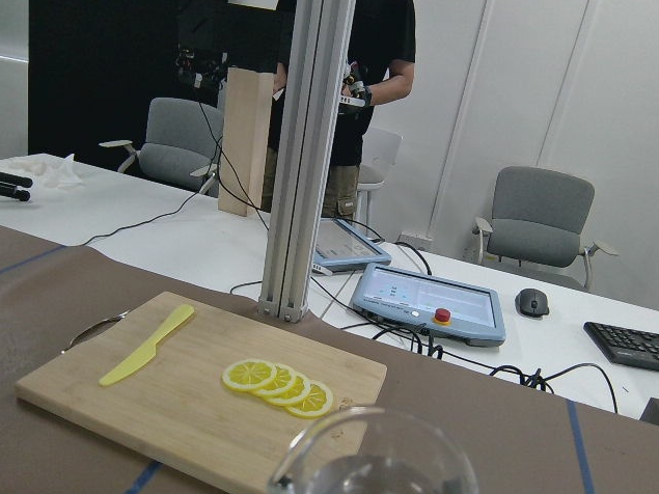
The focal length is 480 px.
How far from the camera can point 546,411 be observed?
592 millimetres

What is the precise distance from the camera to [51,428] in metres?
0.450

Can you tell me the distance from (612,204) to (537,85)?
2.228 ft

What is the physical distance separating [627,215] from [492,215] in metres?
0.654

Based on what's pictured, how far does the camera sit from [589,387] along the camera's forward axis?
32.94 inches

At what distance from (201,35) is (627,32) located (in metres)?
1.841

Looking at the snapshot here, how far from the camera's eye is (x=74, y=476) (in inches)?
16.00

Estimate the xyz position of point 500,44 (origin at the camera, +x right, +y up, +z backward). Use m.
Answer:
(0.784, 0.930, -2.190)

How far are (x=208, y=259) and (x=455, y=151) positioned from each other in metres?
1.670

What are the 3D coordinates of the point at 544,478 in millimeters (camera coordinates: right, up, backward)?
(220, -238, -490)

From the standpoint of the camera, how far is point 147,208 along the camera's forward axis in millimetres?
1315

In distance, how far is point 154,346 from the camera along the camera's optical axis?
553 mm

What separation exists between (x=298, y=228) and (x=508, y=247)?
179.8cm

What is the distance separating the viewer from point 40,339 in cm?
56.6

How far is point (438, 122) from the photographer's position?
7.789ft

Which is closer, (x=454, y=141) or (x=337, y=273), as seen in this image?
(x=337, y=273)

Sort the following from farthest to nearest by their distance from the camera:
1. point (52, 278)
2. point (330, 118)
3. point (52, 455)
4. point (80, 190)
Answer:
point (80, 190)
point (52, 278)
point (330, 118)
point (52, 455)

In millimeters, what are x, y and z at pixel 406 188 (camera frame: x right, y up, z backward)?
(404, 309, -2522)

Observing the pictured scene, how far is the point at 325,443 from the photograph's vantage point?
0.286 meters

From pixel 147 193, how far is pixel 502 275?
1.032m

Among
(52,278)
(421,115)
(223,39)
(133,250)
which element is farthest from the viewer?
(421,115)

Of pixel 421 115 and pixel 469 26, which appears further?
pixel 421 115

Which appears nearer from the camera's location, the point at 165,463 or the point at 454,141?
the point at 165,463
